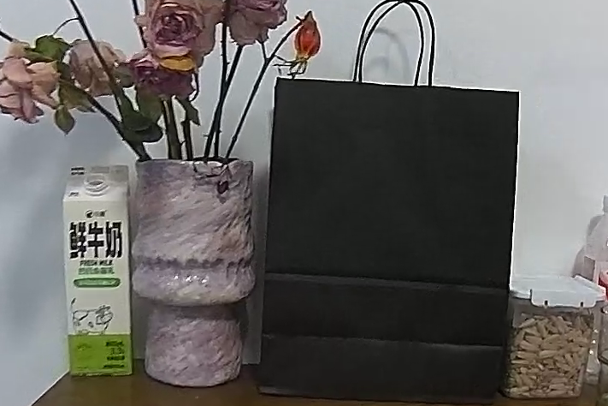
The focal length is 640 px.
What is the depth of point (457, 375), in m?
0.66
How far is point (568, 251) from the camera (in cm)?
73.3
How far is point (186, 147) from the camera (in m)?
0.63
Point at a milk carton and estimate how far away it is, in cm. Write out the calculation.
Position in the image: (99, 270)
Edges: (95, 166), (100, 376)
Size in the image = sqrt((100 - 95)**2 + (376 - 166)**2) = 210 px
Actual size ~ 23.9 cm
Depth = focal length * actual size / size in the image = 640 * 23.9 / 210 = 72.8 cm
